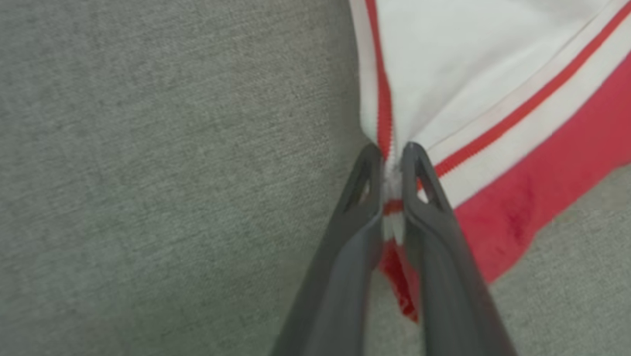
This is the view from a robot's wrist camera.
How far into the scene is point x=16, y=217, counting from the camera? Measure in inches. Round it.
5 inches

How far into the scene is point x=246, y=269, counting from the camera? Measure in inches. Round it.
5 inches

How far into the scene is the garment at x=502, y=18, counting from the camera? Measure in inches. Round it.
4 inches

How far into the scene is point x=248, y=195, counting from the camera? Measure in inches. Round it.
5 inches

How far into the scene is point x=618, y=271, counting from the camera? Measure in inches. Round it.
5 inches

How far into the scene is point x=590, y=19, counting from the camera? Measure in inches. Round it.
5 inches

